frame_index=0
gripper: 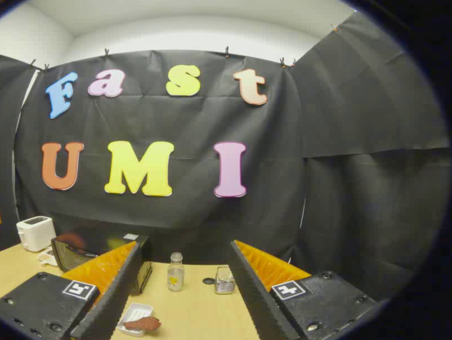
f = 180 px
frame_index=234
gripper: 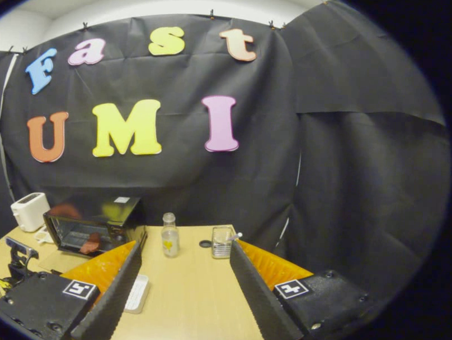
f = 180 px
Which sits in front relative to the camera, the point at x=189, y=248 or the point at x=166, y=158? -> The point at x=189, y=248.
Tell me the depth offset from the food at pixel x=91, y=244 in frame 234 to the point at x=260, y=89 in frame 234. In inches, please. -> 14.9 in.
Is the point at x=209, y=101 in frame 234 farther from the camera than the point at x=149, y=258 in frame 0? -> Yes.
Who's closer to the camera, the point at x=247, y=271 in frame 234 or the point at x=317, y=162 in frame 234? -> The point at x=247, y=271 in frame 234.
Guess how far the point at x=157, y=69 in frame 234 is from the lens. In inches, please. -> 28.0 in.
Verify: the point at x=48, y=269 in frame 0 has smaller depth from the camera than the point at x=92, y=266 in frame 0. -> No.
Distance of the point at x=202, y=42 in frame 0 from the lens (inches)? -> 37.3 in.
